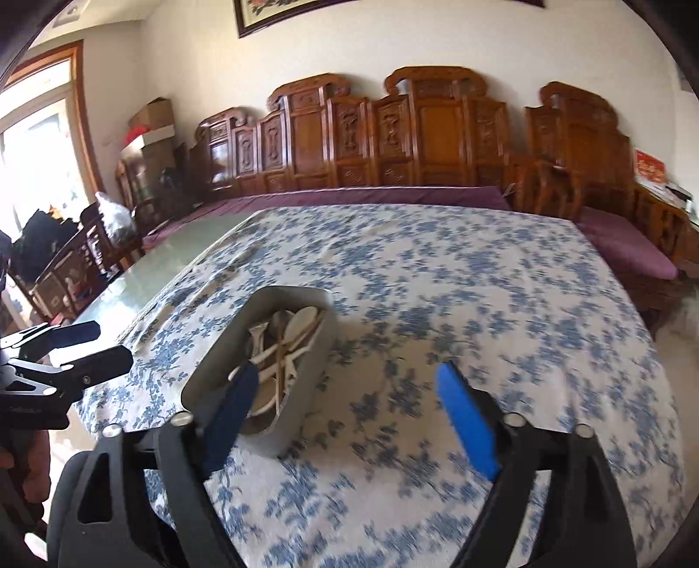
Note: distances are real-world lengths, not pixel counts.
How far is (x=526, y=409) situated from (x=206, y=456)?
0.287 meters

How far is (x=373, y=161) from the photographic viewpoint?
124.7 centimetres

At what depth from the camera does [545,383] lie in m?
0.234

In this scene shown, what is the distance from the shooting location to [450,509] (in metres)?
0.161

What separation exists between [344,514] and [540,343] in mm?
300

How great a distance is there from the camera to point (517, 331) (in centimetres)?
30.3

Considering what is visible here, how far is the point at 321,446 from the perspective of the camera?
0.760ft

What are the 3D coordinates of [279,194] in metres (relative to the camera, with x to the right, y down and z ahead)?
(-0.390, -0.575, 1.435)

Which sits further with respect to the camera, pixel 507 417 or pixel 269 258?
pixel 269 258

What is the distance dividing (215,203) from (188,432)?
6.217 feet

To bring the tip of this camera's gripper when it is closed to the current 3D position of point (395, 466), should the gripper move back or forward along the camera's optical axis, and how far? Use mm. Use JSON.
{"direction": "forward", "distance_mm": 76}

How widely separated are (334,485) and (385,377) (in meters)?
0.132

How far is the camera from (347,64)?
1.048 meters

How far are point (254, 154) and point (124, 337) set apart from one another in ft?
4.712

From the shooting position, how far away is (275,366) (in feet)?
0.959

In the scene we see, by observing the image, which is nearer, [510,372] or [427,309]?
[510,372]

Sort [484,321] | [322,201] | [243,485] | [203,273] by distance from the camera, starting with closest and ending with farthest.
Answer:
[243,485]
[484,321]
[203,273]
[322,201]

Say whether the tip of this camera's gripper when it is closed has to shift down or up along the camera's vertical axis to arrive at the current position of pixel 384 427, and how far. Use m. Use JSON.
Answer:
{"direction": "down", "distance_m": 0.093}

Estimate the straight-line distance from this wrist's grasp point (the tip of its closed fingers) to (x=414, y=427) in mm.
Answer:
154

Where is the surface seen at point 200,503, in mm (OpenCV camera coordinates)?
(-35, 50, 42)

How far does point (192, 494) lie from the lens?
0.044m

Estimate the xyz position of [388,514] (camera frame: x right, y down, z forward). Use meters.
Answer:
(0.034, 0.185, 0.168)

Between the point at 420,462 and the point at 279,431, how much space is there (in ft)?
0.428

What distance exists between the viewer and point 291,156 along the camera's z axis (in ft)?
4.544

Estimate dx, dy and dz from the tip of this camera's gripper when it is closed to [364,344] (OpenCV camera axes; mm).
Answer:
(20, 25, 203)

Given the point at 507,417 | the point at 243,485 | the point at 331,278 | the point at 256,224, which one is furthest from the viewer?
the point at 256,224
